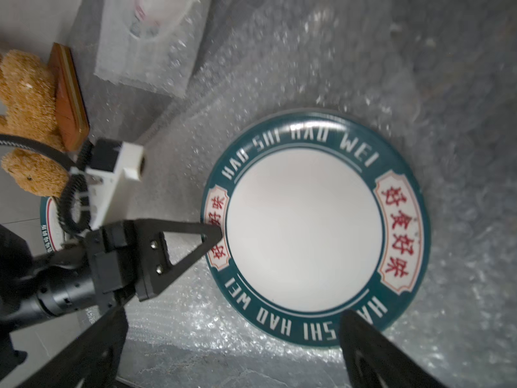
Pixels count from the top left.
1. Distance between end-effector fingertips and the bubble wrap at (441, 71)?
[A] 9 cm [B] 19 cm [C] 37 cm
B
